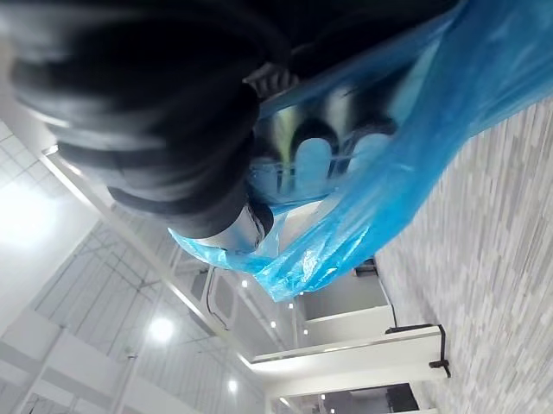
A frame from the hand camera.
What depth does the camera see the spot at (308, 112) at? No need to be exact.
Answer: 3 inches
Depth check: which is nearer the camera, the spot at (214, 138) or the spot at (398, 223)?
Answer: the spot at (214, 138)
I want to know how far the spot at (335, 69) is from the camera. No need to be exact.
Answer: 3 inches
which is deeper the spot at (409, 72) or the spot at (332, 179)
Answer: the spot at (332, 179)
Guess how far the spot at (397, 78) is from the lens. No need to be exact.
Answer: 3 inches
